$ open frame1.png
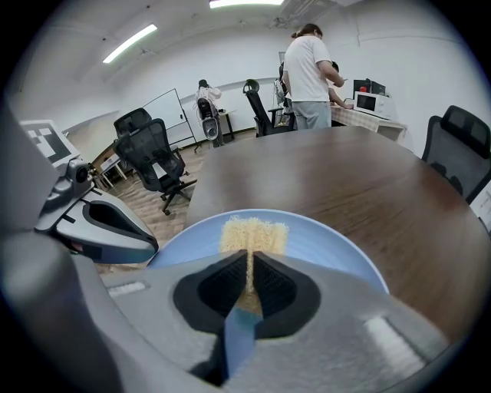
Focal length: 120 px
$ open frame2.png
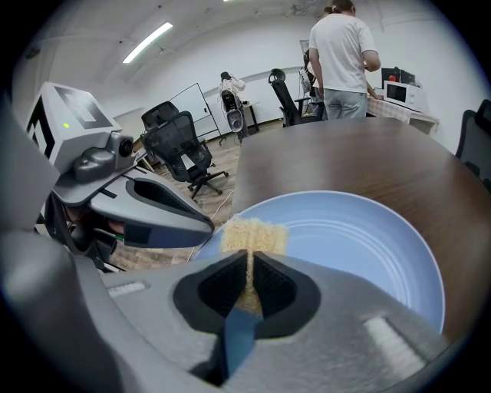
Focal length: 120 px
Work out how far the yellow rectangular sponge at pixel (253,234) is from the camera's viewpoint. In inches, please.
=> 4.8 inches.
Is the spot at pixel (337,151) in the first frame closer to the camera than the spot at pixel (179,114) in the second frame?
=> Yes.
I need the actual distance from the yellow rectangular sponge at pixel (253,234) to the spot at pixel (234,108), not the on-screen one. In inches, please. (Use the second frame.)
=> 112.1 inches.
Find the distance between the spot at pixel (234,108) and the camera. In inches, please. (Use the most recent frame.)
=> 86.4 inches.
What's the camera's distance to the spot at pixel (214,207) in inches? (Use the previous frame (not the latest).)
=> 8.1 inches.
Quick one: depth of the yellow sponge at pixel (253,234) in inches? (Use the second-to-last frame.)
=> 4.8 inches.
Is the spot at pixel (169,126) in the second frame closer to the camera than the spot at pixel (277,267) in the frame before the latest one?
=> No.
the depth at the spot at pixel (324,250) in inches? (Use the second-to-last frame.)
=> 3.9 inches.
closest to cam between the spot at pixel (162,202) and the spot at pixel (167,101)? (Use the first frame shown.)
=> The spot at pixel (162,202).
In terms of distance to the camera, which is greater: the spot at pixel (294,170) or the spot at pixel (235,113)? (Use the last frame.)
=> The spot at pixel (235,113).
